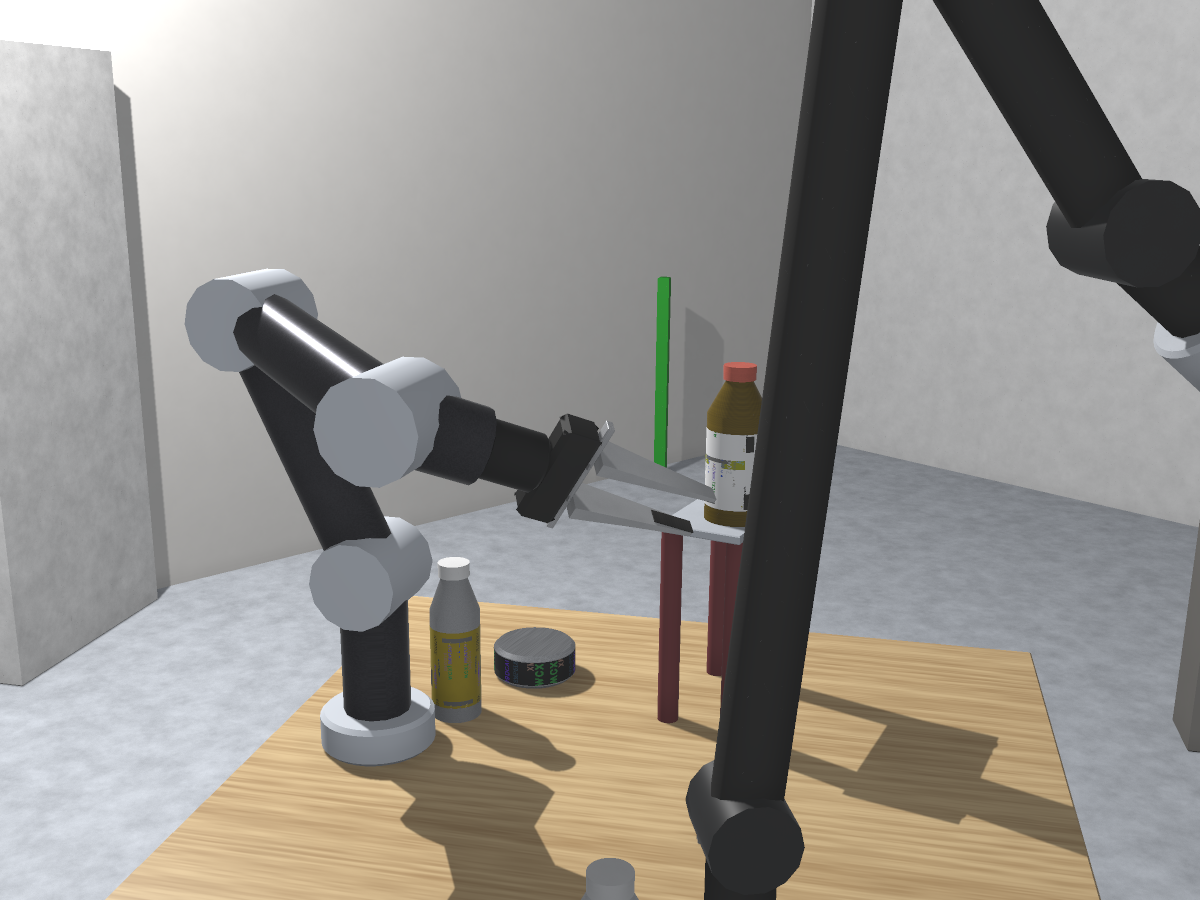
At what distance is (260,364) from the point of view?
3.311 ft

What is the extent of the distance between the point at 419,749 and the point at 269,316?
1.341ft

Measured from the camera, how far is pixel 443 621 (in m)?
1.161

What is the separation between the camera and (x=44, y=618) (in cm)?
274.8

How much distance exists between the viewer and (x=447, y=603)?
3.807ft

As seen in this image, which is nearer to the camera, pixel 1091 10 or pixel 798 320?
pixel 798 320

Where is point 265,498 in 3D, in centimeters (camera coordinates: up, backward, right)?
(-13.4, -343.4, -92.7)

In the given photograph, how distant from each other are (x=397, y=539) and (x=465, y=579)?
0.319ft

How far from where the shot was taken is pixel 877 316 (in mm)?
4607

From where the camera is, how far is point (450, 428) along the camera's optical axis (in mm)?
890

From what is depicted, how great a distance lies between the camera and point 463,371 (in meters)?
3.818

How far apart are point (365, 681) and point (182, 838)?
0.651 feet

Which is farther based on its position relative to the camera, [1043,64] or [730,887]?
[730,887]

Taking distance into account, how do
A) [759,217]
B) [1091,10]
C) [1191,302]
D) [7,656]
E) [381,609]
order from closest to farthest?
[1191,302]
[381,609]
[7,656]
[1091,10]
[759,217]

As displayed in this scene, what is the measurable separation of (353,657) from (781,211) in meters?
3.870

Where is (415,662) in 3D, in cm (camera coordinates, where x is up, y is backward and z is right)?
(-22.6, -132.0, -19.7)

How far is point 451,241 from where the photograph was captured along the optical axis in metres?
3.695
